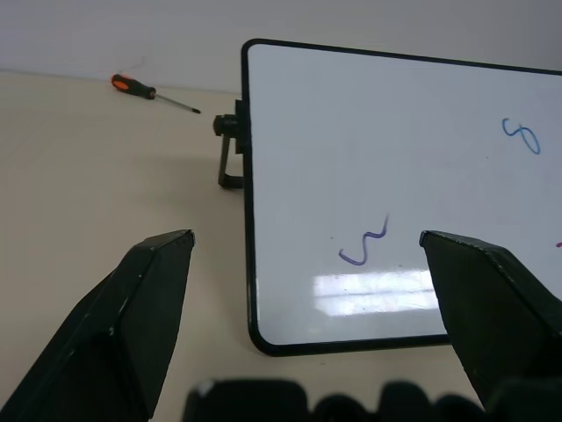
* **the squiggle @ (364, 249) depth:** 21 centimetres
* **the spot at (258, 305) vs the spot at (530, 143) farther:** the spot at (530, 143)
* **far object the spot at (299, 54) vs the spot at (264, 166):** the spot at (299, 54)
